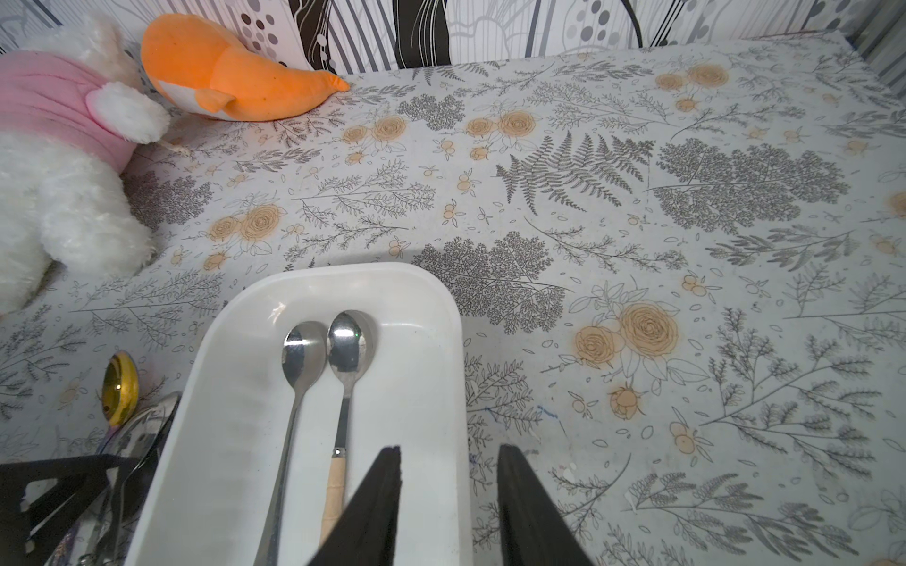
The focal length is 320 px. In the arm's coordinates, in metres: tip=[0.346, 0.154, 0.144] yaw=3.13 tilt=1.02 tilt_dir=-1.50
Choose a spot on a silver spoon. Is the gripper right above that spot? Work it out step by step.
Silver spoon: at (298, 353)
Where the gripper would land: (467, 473)
Error right in the picture ~ -0.125 m
Error up in the picture ~ 0.073 m
Picture right, in the arm's axes = (cos(yaw), sin(yaw)) = (cos(3.13), sin(3.13)) = (-1.000, 0.012)
Picture up, in the arm's axes = (-sin(yaw), cos(yaw)) = (-0.012, -1.000)
Move = error right * picture right + error up * picture up = -0.125 * (-1.000, 0.012) + 0.073 * (-0.012, -1.000) = (0.124, -0.074) m
Goal = tip + move = (0.346, 0.154) + (0.124, -0.074) = (0.470, 0.080) m
Distance to move = sqrt(0.124**2 + (-0.074)**2) = 0.144 m
Lined up (within 0.02 m)? 0.144 >= 0.02, so no
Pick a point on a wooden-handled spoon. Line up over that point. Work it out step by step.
Wooden-handled spoon: at (350, 344)
Where the gripper would land: (467, 473)
Error right in the picture ~ -0.087 m
Error up in the picture ~ 0.078 m
Picture right, in the arm's axes = (cos(yaw), sin(yaw)) = (cos(3.13), sin(3.13)) = (-1.000, 0.012)
Picture up, in the arm's axes = (-sin(yaw), cos(yaw)) = (-0.012, -1.000)
Move = error right * picture right + error up * picture up = -0.087 * (-1.000, 0.012) + 0.078 * (-0.012, -1.000) = (0.086, -0.079) m
Goal = tip + move = (0.346, 0.154) + (0.086, -0.079) = (0.432, 0.075) m
Distance to move = sqrt(0.086**2 + (-0.079)**2) = 0.117 m
Lined up before moving (within 0.02 m)? 0.117 >= 0.02, so no
